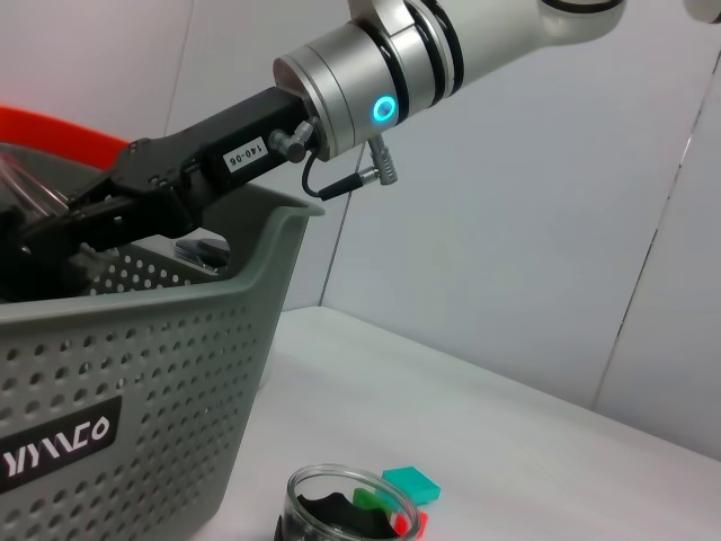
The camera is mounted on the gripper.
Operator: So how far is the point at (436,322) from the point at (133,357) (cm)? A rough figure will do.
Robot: 70 cm
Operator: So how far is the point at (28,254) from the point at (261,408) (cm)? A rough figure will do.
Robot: 29 cm
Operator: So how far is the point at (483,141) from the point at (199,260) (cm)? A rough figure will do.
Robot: 49 cm
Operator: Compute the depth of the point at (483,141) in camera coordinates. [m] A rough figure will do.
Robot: 0.90 m
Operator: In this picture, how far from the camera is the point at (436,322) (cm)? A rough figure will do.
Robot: 94 cm
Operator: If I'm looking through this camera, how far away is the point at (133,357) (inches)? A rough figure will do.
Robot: 11 in
